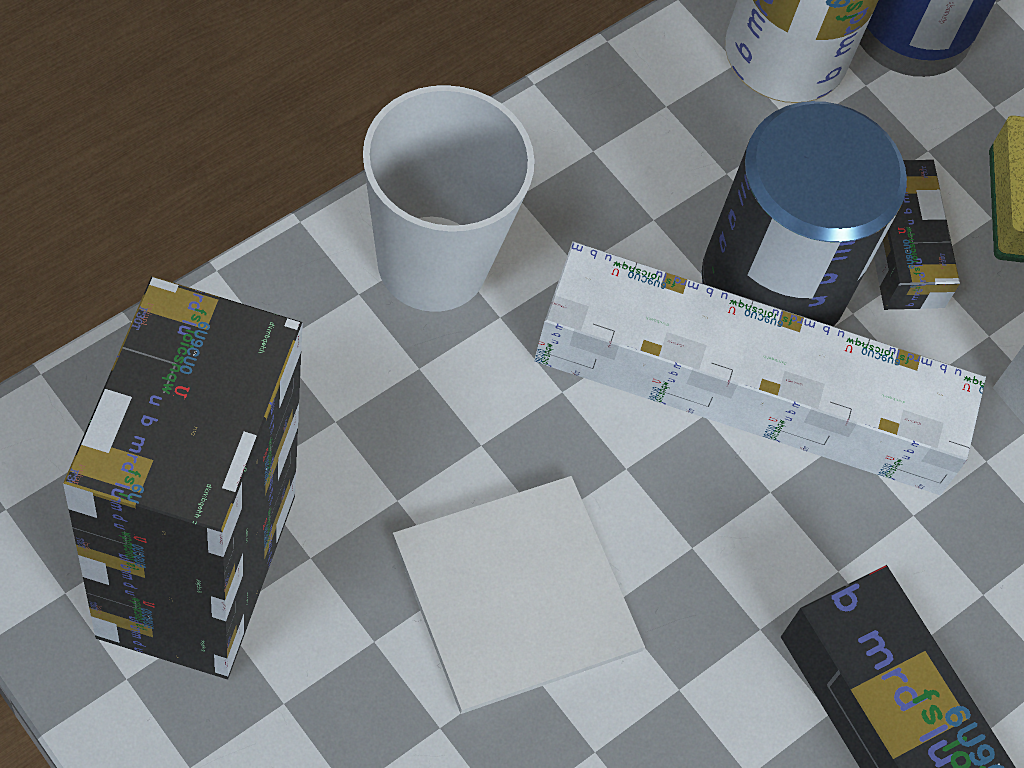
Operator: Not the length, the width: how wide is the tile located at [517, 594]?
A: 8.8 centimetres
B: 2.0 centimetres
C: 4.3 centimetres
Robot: A: 8.8 centimetres
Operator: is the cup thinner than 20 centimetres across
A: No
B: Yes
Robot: B: Yes
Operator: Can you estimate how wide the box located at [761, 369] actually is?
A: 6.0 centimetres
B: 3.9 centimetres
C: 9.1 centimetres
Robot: A: 6.0 centimetres
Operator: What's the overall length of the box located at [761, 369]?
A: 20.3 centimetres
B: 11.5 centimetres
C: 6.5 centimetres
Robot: A: 20.3 centimetres
